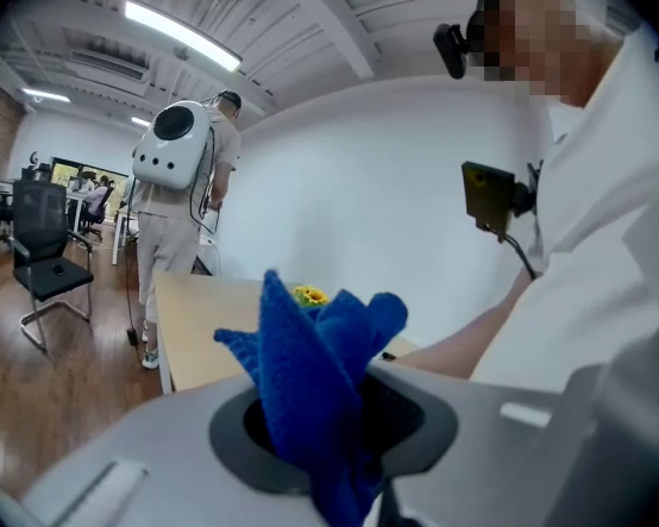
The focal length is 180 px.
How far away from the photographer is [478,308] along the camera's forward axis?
0.737 m

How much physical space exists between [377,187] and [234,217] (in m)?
1.838

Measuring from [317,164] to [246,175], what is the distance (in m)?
1.238

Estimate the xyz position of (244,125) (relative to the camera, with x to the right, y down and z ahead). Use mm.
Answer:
(-1415, -2400, 2469)

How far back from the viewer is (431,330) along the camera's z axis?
852 mm

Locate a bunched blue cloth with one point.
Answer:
(314, 375)

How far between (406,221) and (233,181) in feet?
8.103

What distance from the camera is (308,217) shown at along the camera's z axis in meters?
1.403

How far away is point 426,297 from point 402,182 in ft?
2.257

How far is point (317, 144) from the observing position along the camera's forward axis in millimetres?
1451

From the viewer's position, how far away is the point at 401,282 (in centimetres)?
97.5

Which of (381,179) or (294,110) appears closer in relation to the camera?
(381,179)

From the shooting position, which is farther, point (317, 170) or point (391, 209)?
point (317, 170)

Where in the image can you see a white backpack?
[179, 174]

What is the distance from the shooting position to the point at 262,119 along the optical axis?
7.113 ft

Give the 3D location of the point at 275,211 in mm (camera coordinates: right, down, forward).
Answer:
(-515, -509, 1647)

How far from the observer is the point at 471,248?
786 mm

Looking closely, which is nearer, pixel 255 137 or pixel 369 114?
pixel 369 114

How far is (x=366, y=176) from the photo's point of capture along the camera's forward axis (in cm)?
115.3
